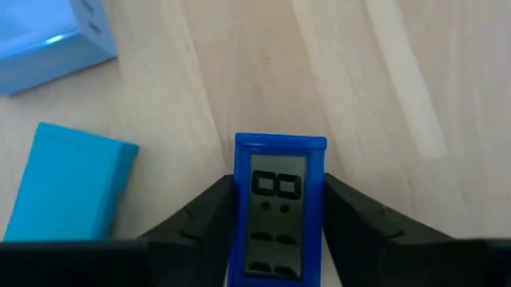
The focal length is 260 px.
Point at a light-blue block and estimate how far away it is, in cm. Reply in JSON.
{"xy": [81, 162], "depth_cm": 9.3}
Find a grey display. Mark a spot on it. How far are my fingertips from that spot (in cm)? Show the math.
Where the fingertips would meet: at (279, 187), depth: about 10.9 cm
Grey display: at (277, 171), depth: about 9.5 cm
Ahead = object depth - fingertip depth = 9.5 - 10.9 = -1.4 cm
Right of the fingertips: about -0.2 cm
Down from the fingertips: about -0.8 cm
Straight-line distance = sqrt(ahead^2 + right^2 + down^2) = sqrt((-1.4)^2 + (-0.2)^2 + (-0.8)^2) = 1.6 cm
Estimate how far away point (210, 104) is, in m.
0.109
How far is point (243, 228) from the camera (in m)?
0.094
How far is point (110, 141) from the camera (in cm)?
9.3
